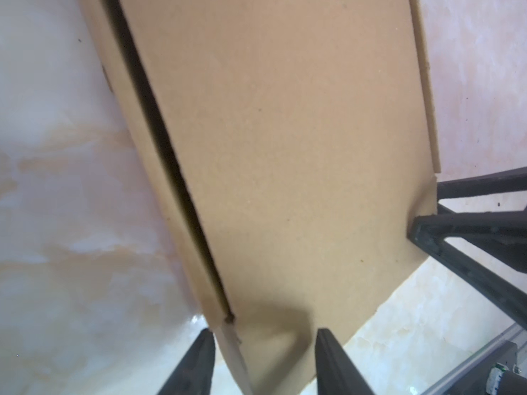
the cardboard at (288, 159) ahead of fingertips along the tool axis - 2.4 cm
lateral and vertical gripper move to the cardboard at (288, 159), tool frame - 1.0 cm right / 6.3 cm up
